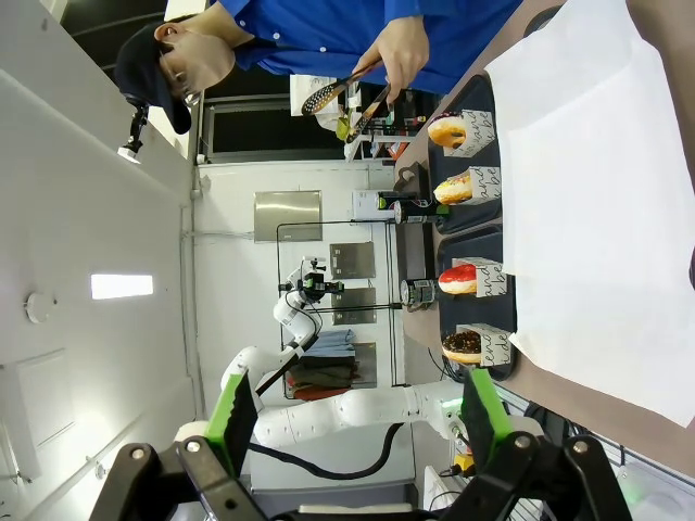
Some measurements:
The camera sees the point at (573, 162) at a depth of 0.37 metres.
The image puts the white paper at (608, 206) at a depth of 0.33 metres.
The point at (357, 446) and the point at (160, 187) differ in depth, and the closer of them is the point at (160, 187).
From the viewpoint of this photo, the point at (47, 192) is 1.86 metres away.
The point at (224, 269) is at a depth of 4.42 metres.
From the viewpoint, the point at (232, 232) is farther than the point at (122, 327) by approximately 1.73 metres.
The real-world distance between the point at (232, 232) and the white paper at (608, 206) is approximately 4.40 metres.
